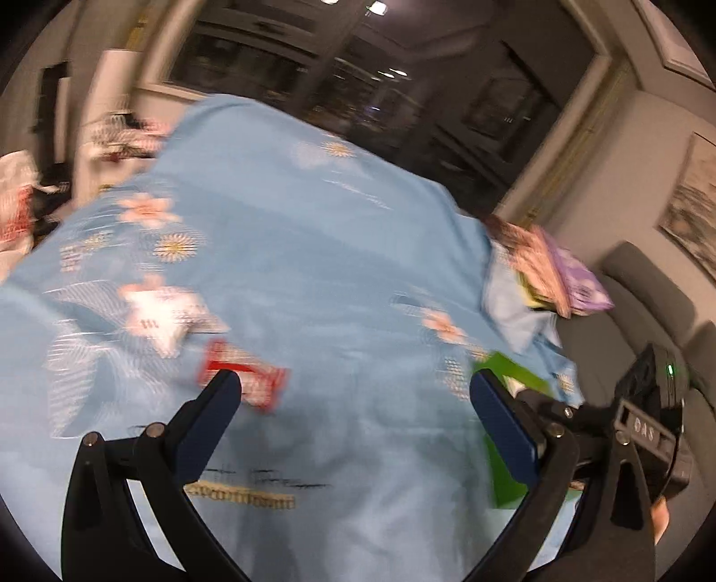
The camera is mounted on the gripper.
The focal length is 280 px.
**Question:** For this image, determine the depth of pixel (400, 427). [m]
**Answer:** Roughly 0.294 m.

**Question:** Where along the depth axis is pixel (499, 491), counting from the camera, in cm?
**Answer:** It's roughly 25.1 cm from the lens.

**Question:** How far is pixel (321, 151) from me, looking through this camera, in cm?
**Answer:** Estimated at 56.0 cm.

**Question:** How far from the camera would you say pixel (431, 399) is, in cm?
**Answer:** It's 35.7 cm away.

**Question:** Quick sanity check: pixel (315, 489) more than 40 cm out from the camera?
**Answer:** no

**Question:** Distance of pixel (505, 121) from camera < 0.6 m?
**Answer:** no

